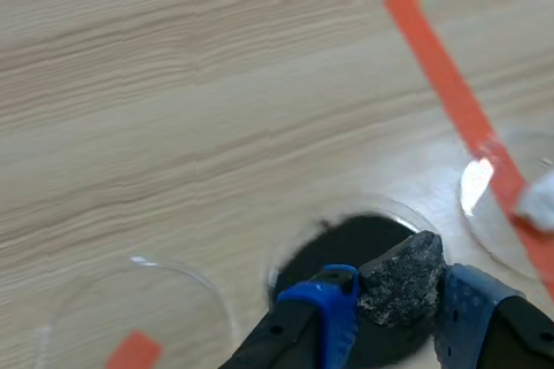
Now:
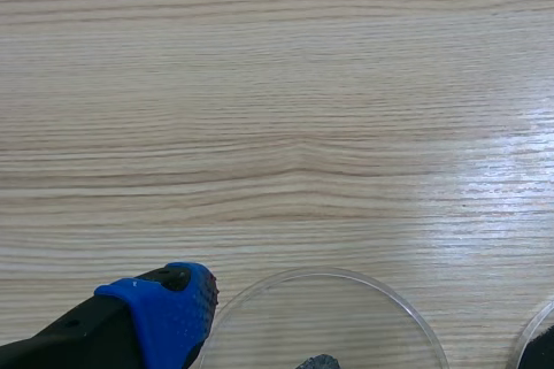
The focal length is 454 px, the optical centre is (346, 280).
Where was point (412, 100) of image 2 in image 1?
[164, 136]
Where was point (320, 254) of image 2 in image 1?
[118, 249]
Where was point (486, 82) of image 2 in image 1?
[212, 111]
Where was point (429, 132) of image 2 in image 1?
[180, 151]
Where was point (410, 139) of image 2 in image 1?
[168, 159]
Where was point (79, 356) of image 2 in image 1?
on the gripper
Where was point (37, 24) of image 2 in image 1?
out of view
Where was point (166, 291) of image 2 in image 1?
on the gripper
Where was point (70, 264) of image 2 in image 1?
out of view
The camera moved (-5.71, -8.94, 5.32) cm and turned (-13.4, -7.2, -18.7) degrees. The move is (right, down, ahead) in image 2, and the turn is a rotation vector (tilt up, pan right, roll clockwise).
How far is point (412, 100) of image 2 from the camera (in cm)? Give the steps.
In image 1: (164, 136)
Lens distortion: small
Without the rotation = (164, 136) rotated by (13.4, 7.2, 18.7) degrees = (286, -31)
Shift in y = -31 - 100 = -131 px
Pixels from centre = -31 - 280 = -311 px
Depth = (focal length × move down - pixels from centre × move ahead) / shift = (454 × (-8.94) - (-311) × 5.32) / (-131) = (-4058.76 - (-1654.52)) / (-131) = -2404.24 / (-131) = 18.4 cm
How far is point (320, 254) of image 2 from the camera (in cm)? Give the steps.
In image 1: (118, 249)
Lens distortion: small
Without the rotation = (118, 249) rotated by (13.4, 7.2, 18.7) degrees = (212, 80)
Shift in y = 80 - 254 = -174 px
Pixels from centre = 80 - 280 = -200 px
Depth = (focal length × move down - pixels from centre × move ahead) / shift = (454 × (-8.94) - (-200) × 5.32) / (-174) = (-4058.76 - (-1064)) / (-174) = -2994.76 / (-174) = 17.2 cm
